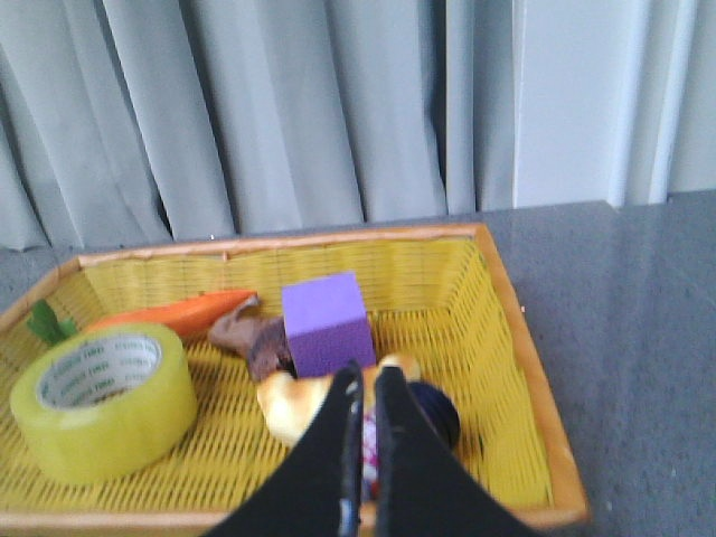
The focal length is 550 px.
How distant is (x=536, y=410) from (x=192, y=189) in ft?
1.63

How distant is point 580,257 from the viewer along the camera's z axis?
0.56m

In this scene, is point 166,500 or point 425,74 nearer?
point 166,500

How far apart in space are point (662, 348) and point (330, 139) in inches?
15.54

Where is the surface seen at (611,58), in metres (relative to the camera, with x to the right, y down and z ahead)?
(0.267, -0.212, 0.592)

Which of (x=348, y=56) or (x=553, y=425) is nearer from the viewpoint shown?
(x=553, y=425)

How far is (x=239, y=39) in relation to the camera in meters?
0.59

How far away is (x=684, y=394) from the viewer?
0.38 m

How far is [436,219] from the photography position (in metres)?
0.67

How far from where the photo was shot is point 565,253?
565 mm

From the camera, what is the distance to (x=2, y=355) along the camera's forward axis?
16.49 inches

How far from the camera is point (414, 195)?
66.9cm

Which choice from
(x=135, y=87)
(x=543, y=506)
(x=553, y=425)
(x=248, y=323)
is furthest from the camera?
(x=135, y=87)

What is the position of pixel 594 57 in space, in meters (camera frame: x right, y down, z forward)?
(0.249, -0.213, 0.591)

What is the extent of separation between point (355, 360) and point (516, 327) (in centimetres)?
12.1

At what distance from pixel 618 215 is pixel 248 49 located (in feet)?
1.47

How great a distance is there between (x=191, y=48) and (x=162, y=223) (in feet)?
0.68

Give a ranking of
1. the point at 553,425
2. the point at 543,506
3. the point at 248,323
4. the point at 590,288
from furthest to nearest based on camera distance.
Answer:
the point at 590,288 → the point at 248,323 → the point at 553,425 → the point at 543,506

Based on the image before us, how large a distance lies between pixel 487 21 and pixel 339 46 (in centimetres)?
16.0

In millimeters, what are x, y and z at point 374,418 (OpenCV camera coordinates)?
(2, 26, 89)

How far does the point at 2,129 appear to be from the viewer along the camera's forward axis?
635 millimetres

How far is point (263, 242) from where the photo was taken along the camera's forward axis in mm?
498

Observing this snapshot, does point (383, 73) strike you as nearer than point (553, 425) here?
No
